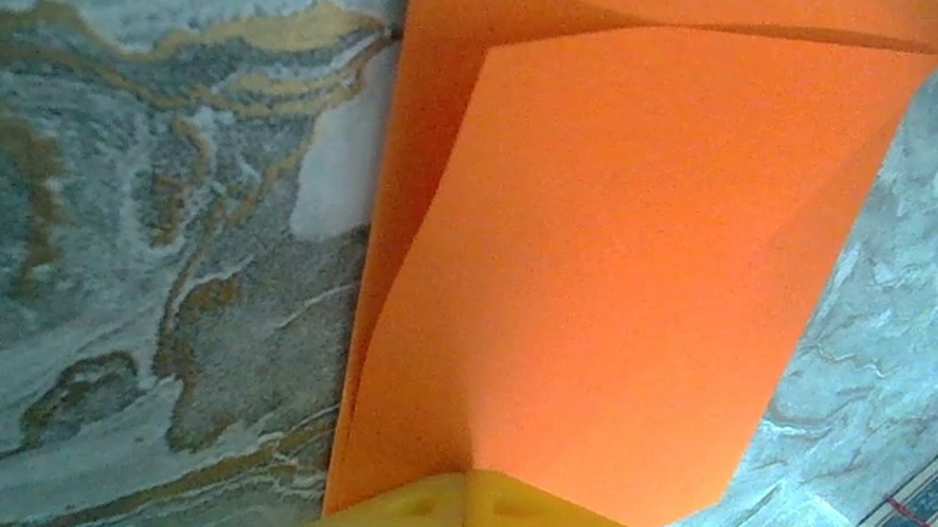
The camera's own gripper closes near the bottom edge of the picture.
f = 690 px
Question: Where does the paper at <631, 234> sit laterally compared with the fingertips? Round it.
Answer: Right: 2 cm.

Question: In this camera frame, is the paper at <631, 234> above or below where the gripper is pointing, i.e. should it move up or down?
Answer: Up.

Question: Suppose you drive the end effector forward by 2 cm. Would you still come up short of the paper at <631, 234>?
Answer: Nope.

